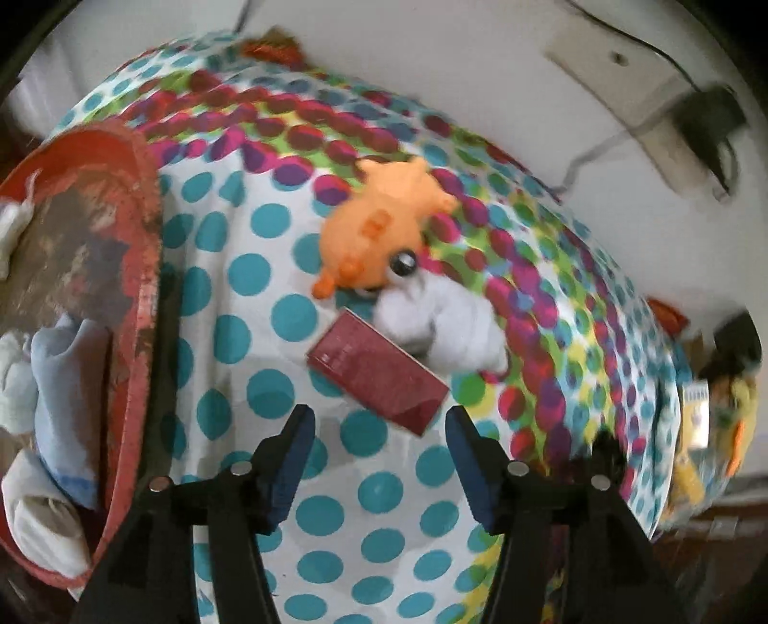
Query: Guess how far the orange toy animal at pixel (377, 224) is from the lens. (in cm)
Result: Roughly 11.0 cm from the viewpoint.
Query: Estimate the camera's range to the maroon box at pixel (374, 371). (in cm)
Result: 12.3 cm from the camera.
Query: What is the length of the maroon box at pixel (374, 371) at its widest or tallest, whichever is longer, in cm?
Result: Estimated 6.0 cm.
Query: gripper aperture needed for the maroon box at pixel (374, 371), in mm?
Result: I'd say 29 mm.
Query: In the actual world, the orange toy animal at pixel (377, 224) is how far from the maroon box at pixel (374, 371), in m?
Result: The distance is about 0.060 m.
